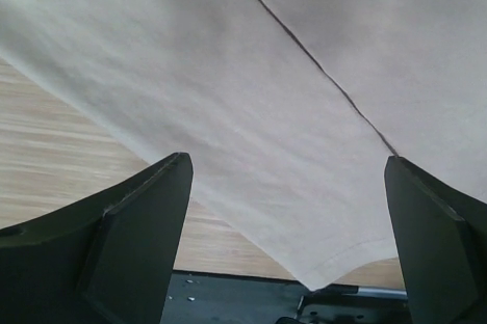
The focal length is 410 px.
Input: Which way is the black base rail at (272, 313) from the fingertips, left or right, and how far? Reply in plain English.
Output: Lining my fingers up with the black base rail at (272, 313) takes a sideways move of 0.015 m left.
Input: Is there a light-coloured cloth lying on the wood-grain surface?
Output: Yes, there is.
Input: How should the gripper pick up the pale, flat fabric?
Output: Pinch an edge or fold, then lift gently.
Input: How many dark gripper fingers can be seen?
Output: Two.
